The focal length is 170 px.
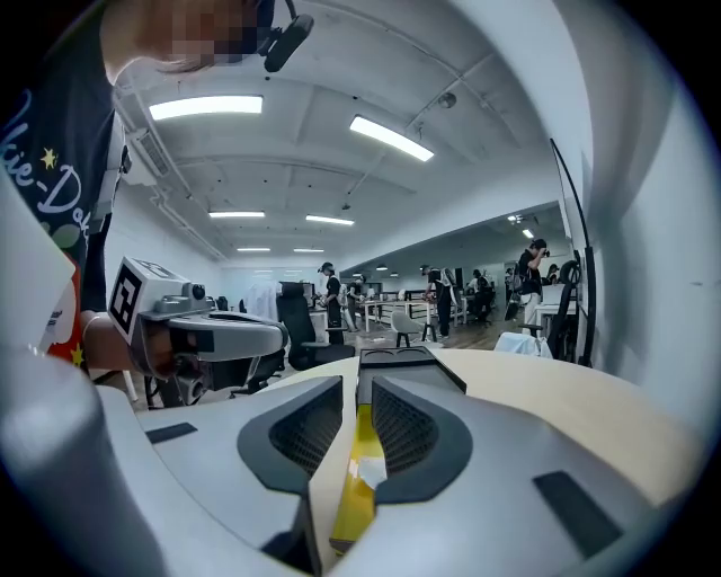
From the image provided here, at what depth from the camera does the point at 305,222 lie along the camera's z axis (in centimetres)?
520.2

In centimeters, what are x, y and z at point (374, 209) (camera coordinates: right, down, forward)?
(54.6, -251.4, 486.8)

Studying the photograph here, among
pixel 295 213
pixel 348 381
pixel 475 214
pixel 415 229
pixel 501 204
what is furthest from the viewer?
pixel 295 213

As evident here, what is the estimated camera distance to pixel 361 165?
276.6 cm

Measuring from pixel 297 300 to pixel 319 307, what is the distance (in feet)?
5.063

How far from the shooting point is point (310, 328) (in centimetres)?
167.4

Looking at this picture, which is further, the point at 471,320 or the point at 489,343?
the point at 471,320

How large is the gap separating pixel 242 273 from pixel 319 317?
4.094 metres

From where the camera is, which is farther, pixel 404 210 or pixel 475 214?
pixel 404 210

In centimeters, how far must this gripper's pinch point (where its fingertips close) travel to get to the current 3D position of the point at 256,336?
8.6

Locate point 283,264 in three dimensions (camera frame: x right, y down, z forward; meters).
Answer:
(-2.443, -0.909, 5.384)

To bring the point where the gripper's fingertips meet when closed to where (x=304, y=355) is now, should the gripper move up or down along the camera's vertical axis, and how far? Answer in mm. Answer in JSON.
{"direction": "down", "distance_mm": 499}

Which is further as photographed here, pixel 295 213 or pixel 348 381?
pixel 295 213

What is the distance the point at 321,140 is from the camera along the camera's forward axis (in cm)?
210.4

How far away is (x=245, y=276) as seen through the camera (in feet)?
16.982

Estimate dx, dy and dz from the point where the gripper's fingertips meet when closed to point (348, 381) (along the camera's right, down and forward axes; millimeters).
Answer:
(-17, 218, 371)

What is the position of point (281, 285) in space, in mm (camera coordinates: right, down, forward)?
(-725, -56, 1555)

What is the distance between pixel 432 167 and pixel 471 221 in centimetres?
131.4

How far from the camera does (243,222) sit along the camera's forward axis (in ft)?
15.556

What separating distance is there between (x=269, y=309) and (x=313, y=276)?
4110 mm

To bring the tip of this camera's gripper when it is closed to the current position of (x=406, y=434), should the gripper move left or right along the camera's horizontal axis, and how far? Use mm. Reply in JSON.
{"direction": "right", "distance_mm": 29}

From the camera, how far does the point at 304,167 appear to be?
2.604 metres

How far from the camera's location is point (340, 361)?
2.063ft

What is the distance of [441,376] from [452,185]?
12.325 ft

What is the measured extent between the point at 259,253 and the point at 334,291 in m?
4.220

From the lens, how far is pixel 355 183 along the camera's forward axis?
11.332 ft

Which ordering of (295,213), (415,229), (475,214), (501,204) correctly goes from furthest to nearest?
(295,213)
(415,229)
(475,214)
(501,204)
